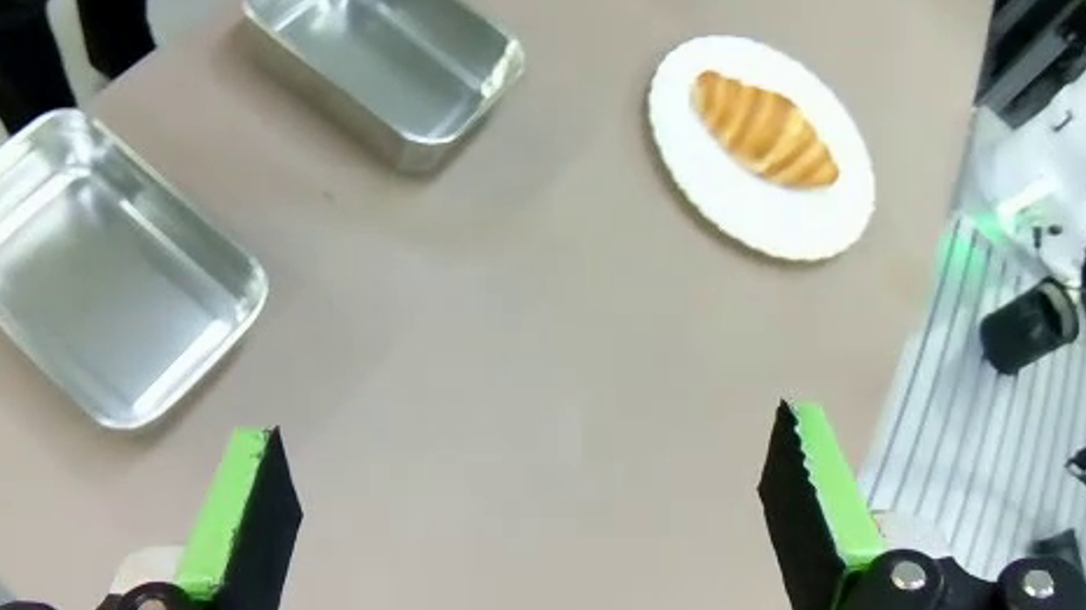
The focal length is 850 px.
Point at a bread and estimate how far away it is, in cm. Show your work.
Position in the image: (767, 129)
Opposite edges: (702, 70), (818, 185)
Size in pixels = sqrt((818 - 702)**2 + (185 - 70)**2) = 163 px
True size ~ 14.0 cm
Depth = focal length * true size / size in pixels = 850 * 14.0 / 163 = 73.0 cm
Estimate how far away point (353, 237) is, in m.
0.555
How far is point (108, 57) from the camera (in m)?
1.440
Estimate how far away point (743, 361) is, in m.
0.596
